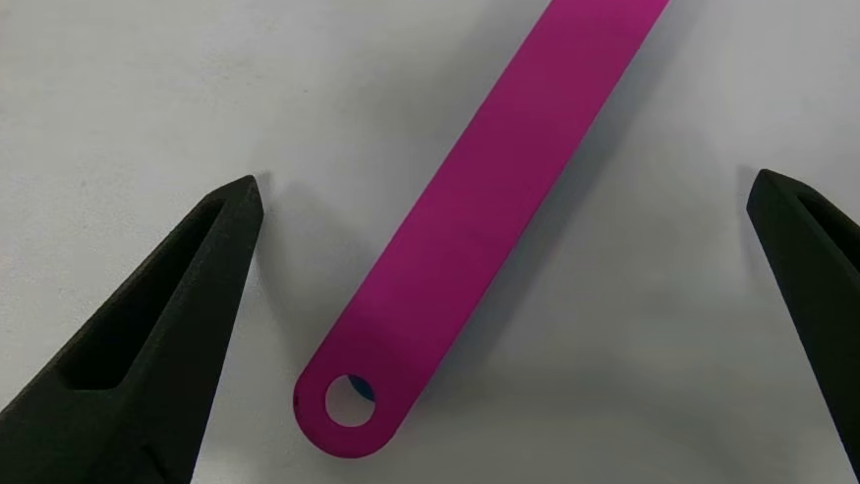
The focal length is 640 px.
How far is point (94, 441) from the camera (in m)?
0.070
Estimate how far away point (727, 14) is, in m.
0.143
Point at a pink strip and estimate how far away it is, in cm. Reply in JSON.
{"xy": [409, 309], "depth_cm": 11.7}
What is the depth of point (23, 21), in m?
0.136
